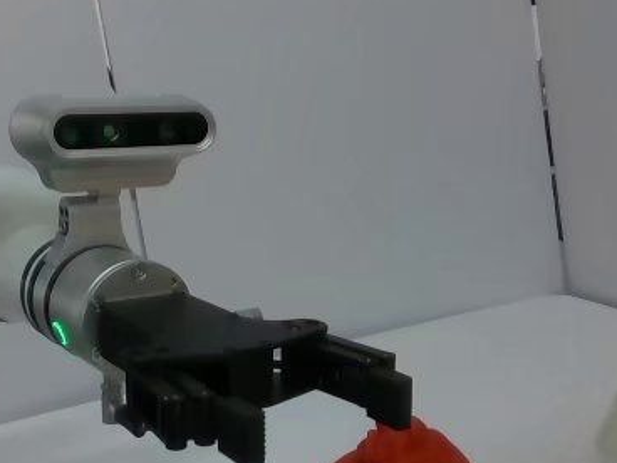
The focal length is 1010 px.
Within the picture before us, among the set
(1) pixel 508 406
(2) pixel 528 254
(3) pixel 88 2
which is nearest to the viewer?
(1) pixel 508 406

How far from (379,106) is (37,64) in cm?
31.5

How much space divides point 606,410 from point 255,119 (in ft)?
1.297

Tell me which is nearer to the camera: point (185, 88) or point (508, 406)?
point (508, 406)

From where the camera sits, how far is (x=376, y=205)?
97.1cm

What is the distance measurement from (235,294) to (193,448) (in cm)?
22.7

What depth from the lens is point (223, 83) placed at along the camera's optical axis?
0.909 m

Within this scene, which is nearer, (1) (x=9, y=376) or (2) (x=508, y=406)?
(2) (x=508, y=406)

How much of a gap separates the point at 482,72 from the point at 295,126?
189 millimetres

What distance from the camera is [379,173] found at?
0.967 m

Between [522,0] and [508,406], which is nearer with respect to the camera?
[508,406]

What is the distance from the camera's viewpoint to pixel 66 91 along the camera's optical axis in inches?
34.23

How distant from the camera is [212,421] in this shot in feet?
1.193

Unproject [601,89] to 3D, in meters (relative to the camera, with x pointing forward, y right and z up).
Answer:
(0.912, 0.253, 0.123)

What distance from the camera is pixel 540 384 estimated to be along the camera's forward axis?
783 millimetres

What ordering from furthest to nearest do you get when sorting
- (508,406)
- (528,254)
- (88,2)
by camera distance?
(528,254), (88,2), (508,406)

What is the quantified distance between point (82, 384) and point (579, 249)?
48.7cm

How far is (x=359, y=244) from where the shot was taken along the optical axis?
972 mm

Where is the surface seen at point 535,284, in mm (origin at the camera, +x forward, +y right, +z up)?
(1034, 225, -53)

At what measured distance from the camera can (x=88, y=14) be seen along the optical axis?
2.837 ft

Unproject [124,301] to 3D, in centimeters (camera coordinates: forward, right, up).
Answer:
(45.8, -8.4, -3.2)

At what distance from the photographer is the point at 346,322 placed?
38.62 inches

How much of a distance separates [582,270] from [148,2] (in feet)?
1.587
